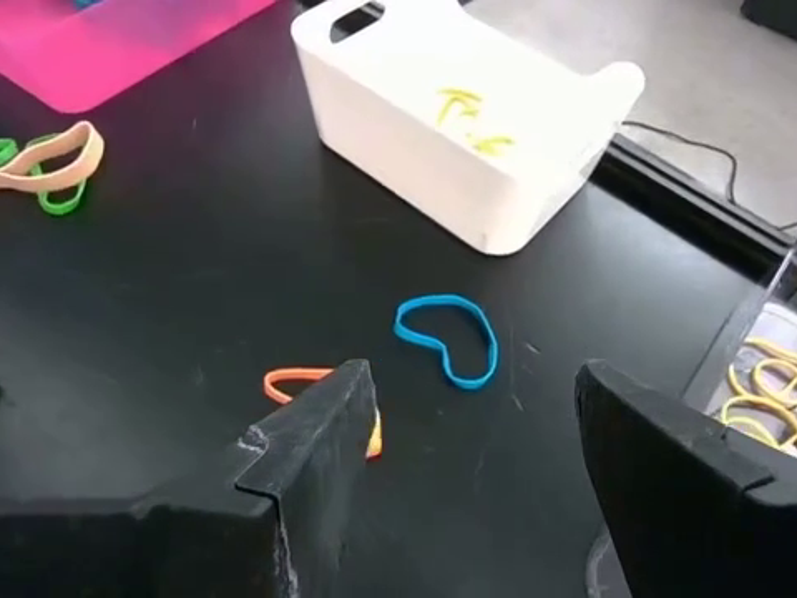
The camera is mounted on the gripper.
(1) to reach the magenta basket at (75, 52) the gripper should move how much each direction in its frame
Give it in centimetres. A rough figure will do.
Solution: 25 left, 8 up and 29 forward
(2) to reach the white basket at (522, 190) the gripper should move how much each direction in its frame
Give it in centimetres. A rough figure will do.
Solution: 4 right, 1 up and 19 forward
